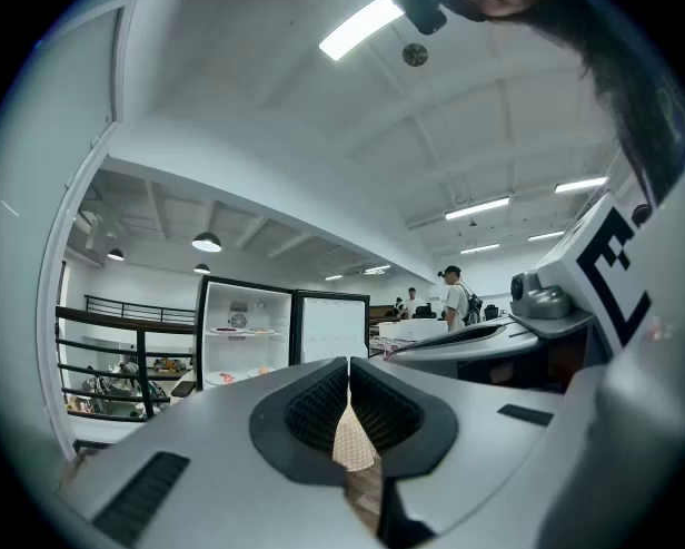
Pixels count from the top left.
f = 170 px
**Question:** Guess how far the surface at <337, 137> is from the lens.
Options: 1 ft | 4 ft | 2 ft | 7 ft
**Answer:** 7 ft

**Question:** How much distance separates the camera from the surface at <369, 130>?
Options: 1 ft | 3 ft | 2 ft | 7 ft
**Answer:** 7 ft

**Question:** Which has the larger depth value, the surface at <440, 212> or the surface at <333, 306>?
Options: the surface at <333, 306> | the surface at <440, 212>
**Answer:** the surface at <440, 212>

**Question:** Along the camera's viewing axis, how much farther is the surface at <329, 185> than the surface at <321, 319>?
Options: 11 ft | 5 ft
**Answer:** 5 ft

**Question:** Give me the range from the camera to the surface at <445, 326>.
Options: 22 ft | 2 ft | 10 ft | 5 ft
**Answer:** 5 ft

